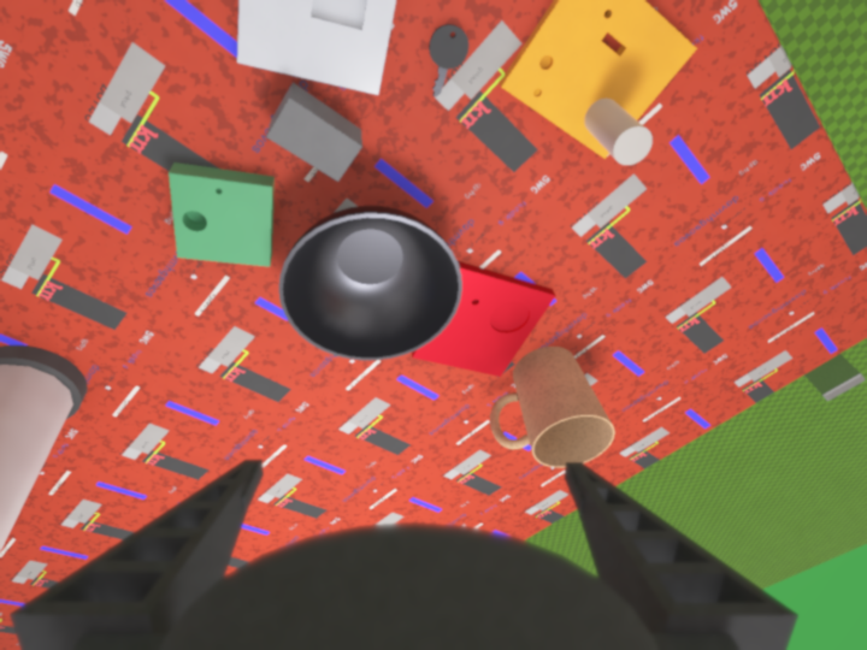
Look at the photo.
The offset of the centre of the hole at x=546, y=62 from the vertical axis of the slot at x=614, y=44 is 1.9 in.
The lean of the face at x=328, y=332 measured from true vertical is 19 degrees.
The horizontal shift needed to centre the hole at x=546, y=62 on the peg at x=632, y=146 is 2.5 in.
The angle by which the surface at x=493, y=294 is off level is 0 degrees.
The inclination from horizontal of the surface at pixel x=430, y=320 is 73 degrees.
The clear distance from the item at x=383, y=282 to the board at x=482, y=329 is 0.8 in.
